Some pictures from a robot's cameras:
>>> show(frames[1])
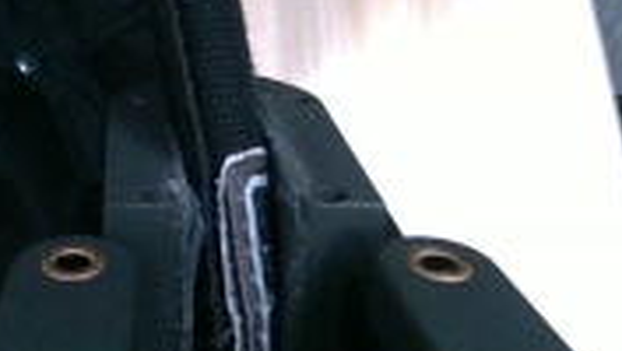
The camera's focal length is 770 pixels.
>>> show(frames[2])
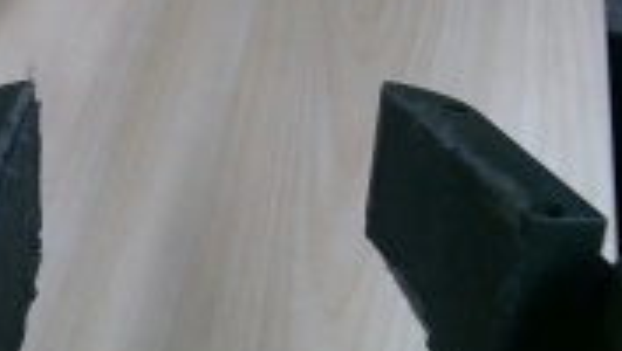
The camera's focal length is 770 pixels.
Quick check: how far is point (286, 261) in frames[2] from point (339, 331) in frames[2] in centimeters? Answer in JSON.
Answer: {"answer_cm": 2.2}
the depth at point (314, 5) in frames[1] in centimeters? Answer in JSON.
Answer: {"answer_cm": 22.4}
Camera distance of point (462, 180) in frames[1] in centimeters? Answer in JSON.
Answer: {"answer_cm": 21.8}
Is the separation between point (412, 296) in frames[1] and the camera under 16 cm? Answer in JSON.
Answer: {"answer": true}
